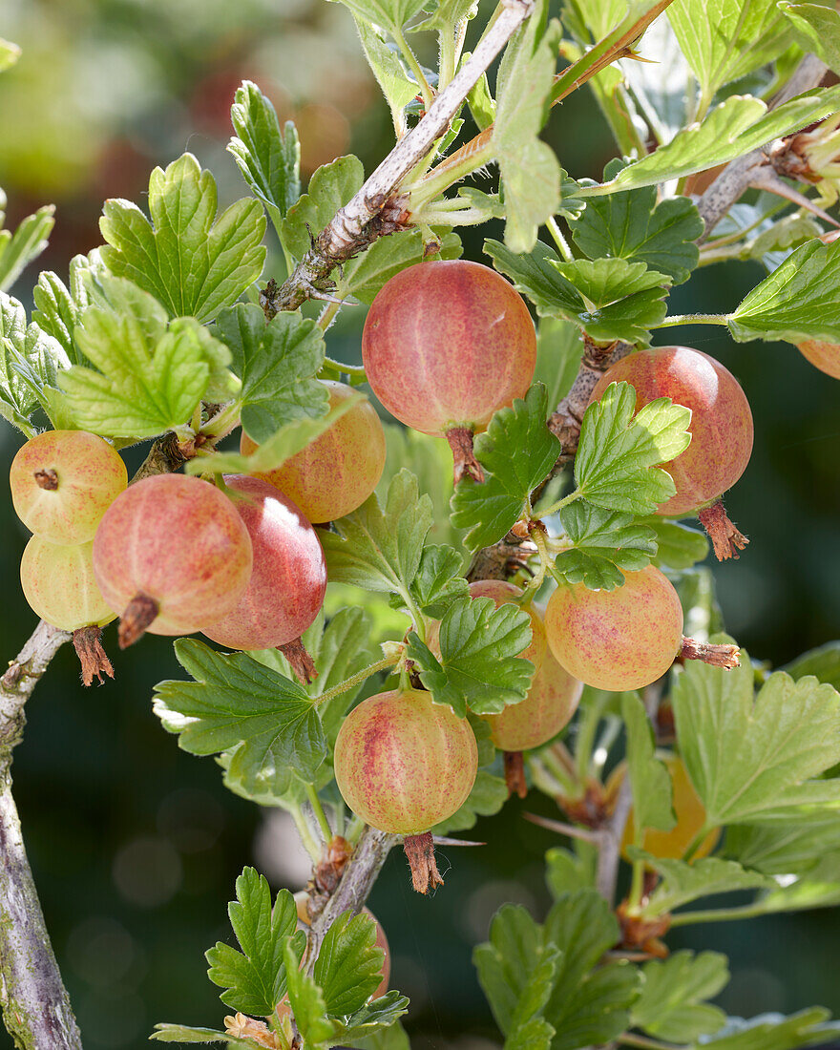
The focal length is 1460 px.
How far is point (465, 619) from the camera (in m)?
0.180
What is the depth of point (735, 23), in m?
0.213
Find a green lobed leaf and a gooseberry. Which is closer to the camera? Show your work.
Green lobed leaf: pixel (522, 136), depth: about 15.4 cm
Gooseberry: pixel (449, 349), depth: about 17.6 cm
Comparison: 15.4 < 17.6
Closer to the camera: green lobed leaf
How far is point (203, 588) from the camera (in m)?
0.158
